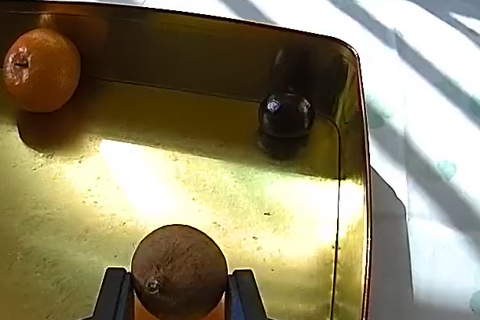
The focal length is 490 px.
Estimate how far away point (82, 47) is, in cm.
24.6
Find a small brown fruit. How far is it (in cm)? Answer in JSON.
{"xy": [178, 263], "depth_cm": 11.3}
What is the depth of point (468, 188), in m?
0.211
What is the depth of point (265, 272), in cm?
18.6
